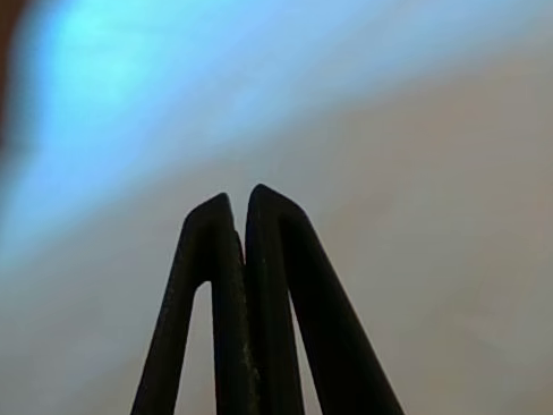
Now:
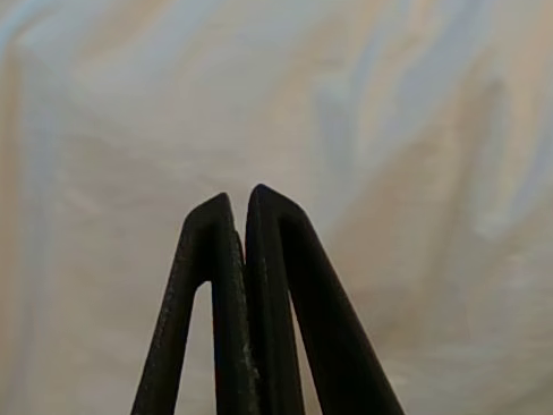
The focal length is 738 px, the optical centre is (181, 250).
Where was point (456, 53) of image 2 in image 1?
out of view
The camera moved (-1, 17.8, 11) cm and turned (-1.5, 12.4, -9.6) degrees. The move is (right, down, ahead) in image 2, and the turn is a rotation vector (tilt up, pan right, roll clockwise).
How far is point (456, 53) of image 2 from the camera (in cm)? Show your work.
In image 1: out of view, so can't triangulate
Depth by eye: about 48.3 cm
